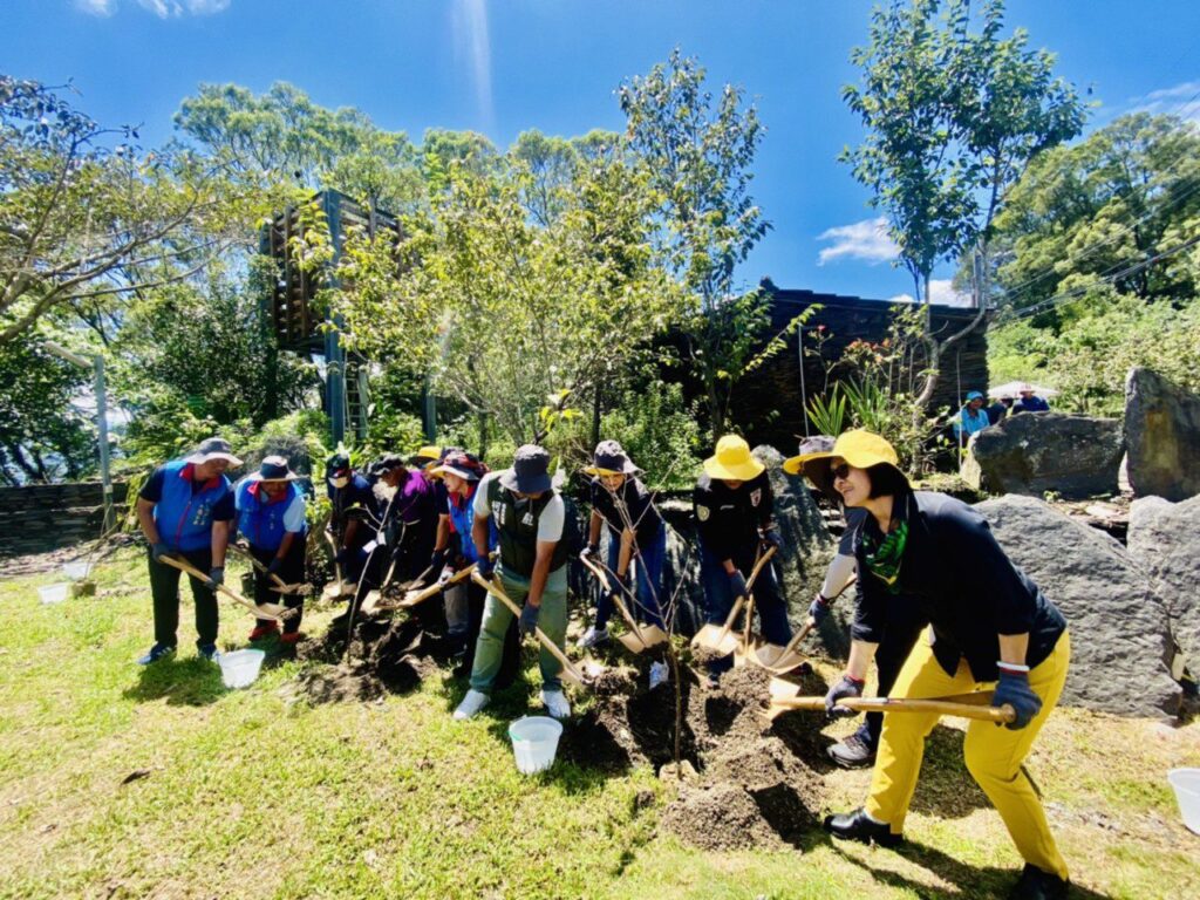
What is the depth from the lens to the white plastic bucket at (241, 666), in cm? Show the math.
Edges: (217, 659), (264, 659)
Actual size across the line of sight ≈ 36.7 cm
Apparent size = 264 - 217 = 47 px
Focal length ≈ 530 px
Distance = focal length * actual size / apparent size = 530 * 36.7 / 47 = 413.9 cm
